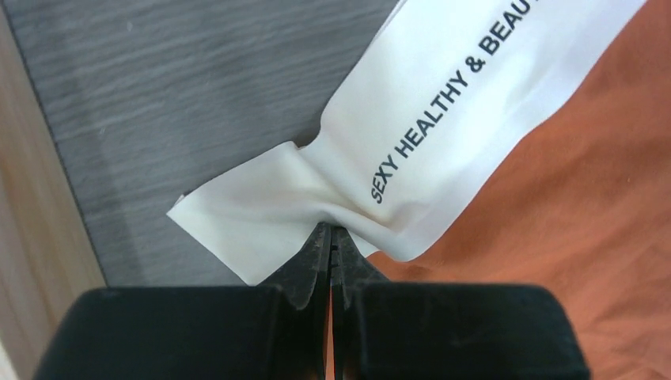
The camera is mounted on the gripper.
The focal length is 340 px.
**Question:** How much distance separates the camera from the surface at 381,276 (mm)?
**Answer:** 89 mm.

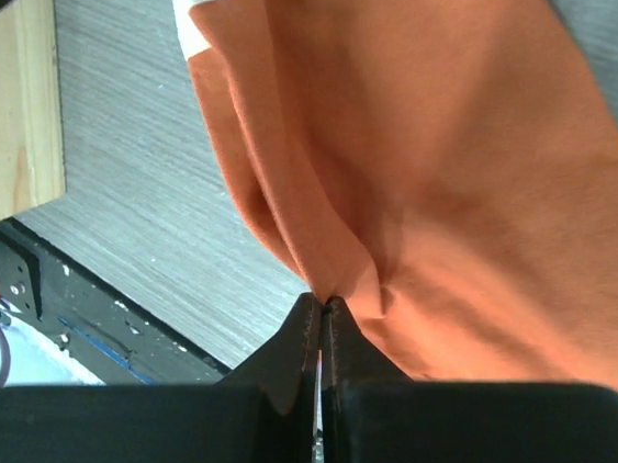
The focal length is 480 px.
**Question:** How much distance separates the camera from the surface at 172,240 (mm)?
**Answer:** 271 mm.

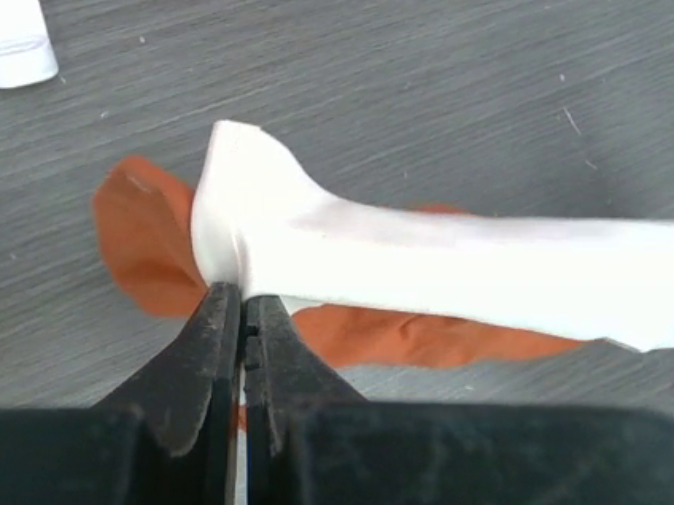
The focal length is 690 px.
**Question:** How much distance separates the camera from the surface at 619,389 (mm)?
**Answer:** 380 mm.

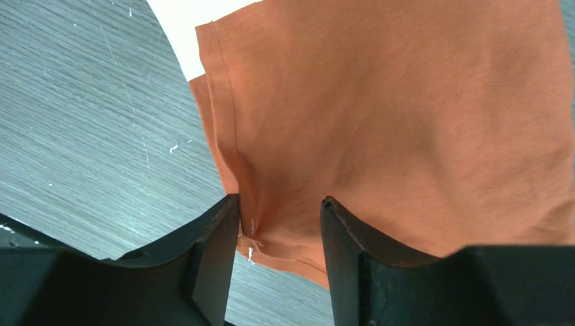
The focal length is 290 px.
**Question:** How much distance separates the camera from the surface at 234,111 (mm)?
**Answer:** 150 mm.

